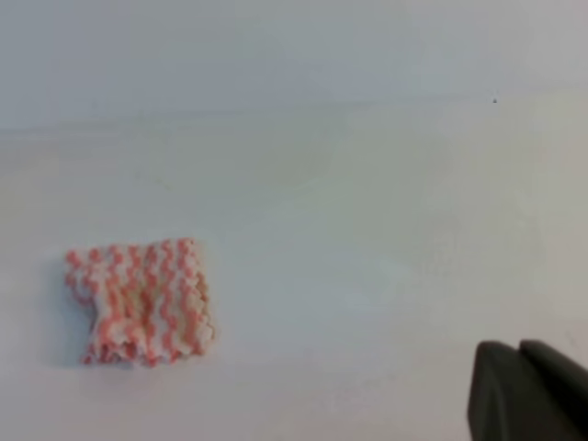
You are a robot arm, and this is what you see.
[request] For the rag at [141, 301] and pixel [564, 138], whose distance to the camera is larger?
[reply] pixel [564, 138]
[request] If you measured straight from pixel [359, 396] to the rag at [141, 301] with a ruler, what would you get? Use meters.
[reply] 0.147 meters
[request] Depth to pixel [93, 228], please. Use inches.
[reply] 17.0 inches
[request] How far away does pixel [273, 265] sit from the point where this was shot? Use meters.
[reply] 0.394 meters
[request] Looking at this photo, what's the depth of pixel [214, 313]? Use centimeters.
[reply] 35.8 centimeters
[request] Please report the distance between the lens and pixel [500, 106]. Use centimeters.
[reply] 57.1 centimeters
